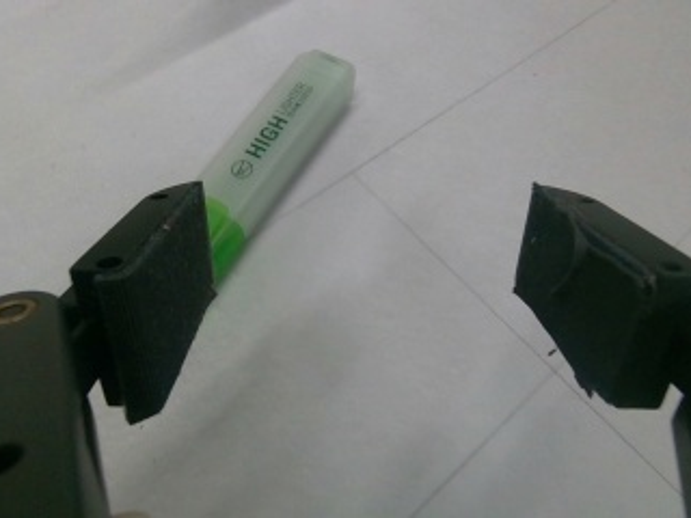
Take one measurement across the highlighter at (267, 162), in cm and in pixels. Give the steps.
Actual size ≈ 2.4 cm
Edge pixels: (232, 137), (292, 180)
Size in the image = √((292 − 232)² + (180 − 137)²) = 74 px
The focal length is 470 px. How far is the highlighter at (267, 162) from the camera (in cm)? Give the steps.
Depth = focal length × actual size / size in the image = 470 × 2.4 / 74 = 15.2 cm
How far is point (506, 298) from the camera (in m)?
0.148
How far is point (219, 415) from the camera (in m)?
0.129
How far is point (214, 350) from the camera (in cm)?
13.8
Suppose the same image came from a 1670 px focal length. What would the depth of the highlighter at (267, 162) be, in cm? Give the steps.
Depth = focal length × actual size / size in the image = 1670 × 2.4 / 74 = 54.2 cm
